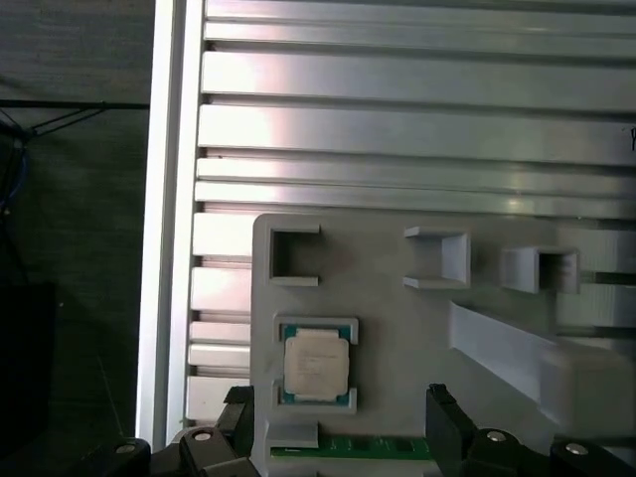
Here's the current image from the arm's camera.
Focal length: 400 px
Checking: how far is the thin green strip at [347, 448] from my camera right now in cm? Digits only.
26.2
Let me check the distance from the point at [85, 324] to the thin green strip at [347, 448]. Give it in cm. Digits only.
110.9
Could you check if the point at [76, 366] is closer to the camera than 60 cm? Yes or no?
No.
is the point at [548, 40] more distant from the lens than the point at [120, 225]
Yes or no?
No.
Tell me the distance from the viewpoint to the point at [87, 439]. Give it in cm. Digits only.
112.6
